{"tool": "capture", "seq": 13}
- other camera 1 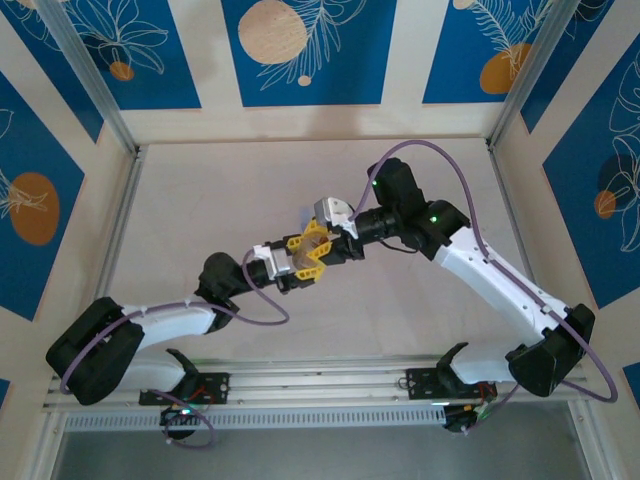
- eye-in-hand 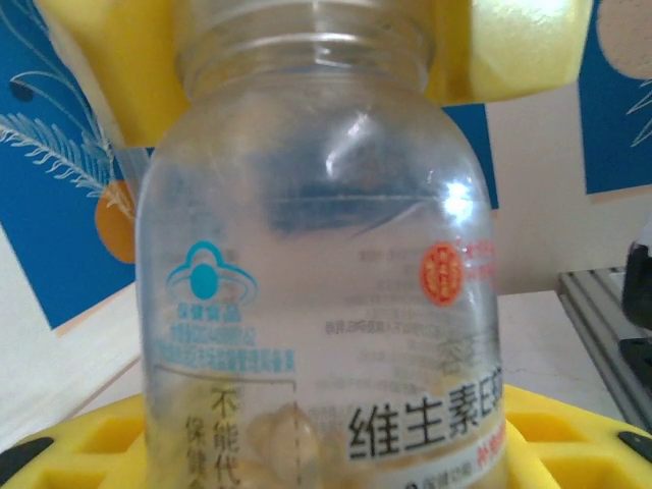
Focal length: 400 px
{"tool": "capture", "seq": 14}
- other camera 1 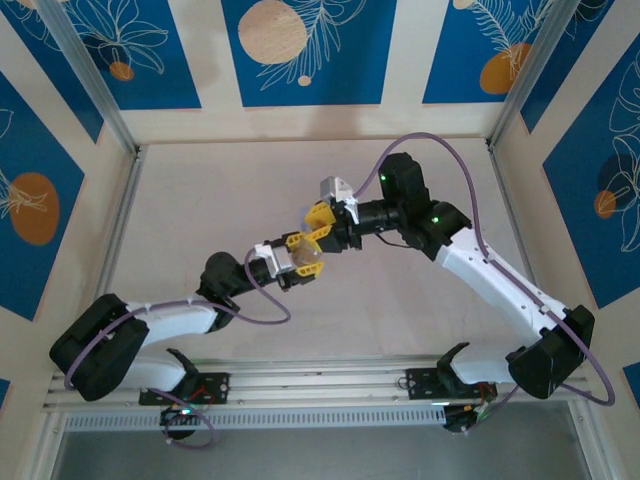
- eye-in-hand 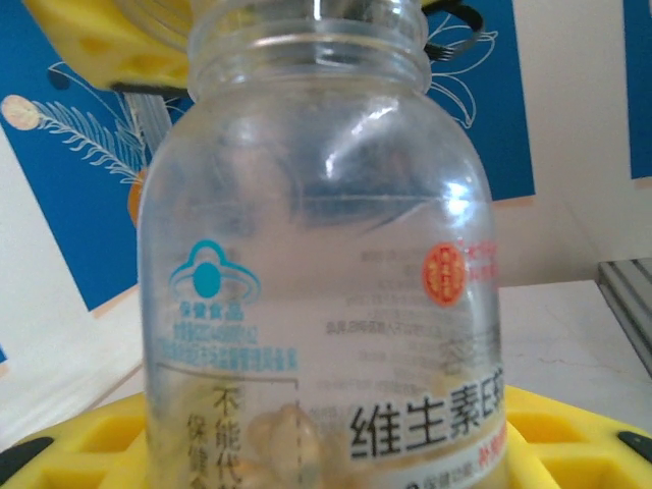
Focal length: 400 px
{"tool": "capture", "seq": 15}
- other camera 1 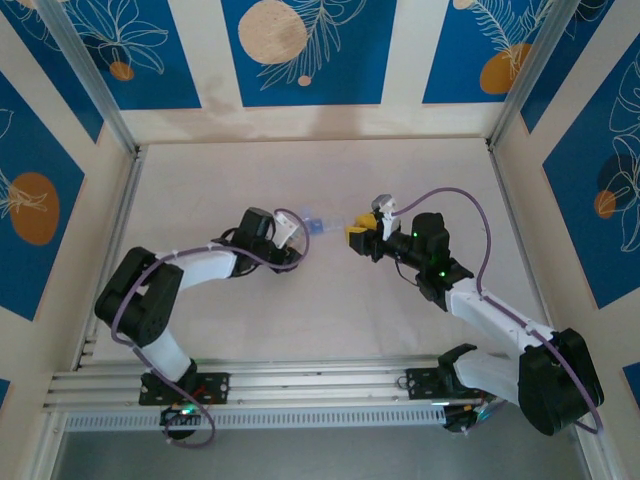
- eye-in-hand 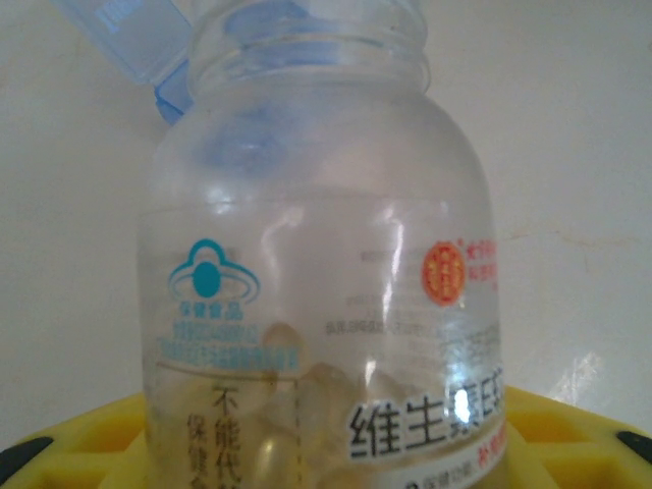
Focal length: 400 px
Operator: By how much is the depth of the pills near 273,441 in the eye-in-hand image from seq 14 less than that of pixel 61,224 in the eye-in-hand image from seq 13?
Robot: 60.2 centimeters
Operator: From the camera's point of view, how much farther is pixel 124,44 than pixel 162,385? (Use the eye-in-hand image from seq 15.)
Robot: 6.1 centimeters
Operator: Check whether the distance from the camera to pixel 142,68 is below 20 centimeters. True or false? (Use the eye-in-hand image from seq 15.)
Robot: true
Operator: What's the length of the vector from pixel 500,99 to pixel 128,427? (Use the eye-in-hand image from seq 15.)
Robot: 16.9 centimeters
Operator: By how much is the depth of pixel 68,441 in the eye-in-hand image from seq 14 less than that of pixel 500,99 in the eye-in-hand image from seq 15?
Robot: 10.3 centimeters
